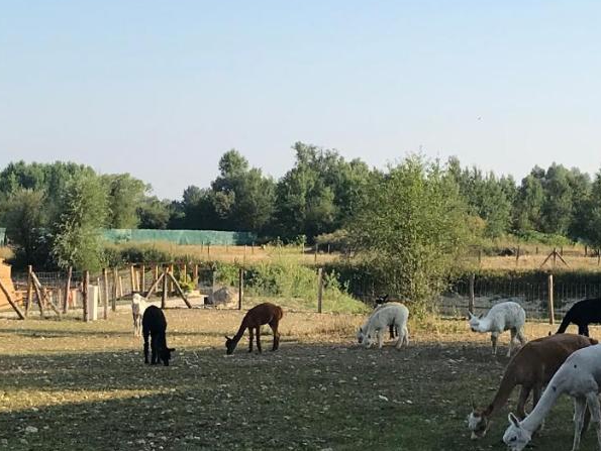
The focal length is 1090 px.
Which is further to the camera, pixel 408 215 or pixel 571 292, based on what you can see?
pixel 571 292

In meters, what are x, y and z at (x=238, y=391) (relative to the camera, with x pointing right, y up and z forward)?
(-1.06, -2.89, 19.01)

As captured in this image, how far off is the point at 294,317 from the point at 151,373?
20.0 metres

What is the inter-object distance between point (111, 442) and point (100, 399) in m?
4.17

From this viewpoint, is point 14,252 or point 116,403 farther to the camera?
point 14,252

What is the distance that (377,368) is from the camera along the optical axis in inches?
902

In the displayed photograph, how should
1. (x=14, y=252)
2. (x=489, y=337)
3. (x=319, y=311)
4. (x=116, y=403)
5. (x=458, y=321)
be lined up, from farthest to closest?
1. (x=14, y=252)
2. (x=319, y=311)
3. (x=458, y=321)
4. (x=489, y=337)
5. (x=116, y=403)

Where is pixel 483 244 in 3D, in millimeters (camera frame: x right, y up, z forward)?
(12043, -1276, 71363)

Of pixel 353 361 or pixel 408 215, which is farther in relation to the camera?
pixel 408 215

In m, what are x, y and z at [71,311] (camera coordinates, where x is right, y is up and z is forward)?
(-9.29, -3.50, 45.03)

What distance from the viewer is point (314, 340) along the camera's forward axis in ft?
102

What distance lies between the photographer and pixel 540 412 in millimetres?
12960

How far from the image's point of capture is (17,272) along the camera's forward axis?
7076cm

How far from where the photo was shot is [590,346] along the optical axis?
13729 mm

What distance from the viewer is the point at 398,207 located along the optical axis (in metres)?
36.0

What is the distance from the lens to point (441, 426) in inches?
599

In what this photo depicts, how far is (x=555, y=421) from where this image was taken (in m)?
15.4

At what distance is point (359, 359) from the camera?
982 inches

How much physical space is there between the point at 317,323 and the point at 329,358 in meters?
13.1

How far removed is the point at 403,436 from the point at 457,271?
2308 centimetres

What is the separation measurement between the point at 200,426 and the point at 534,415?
486 cm

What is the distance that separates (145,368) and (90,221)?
50.9 metres

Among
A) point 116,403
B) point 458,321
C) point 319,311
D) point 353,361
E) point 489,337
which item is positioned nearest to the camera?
point 116,403
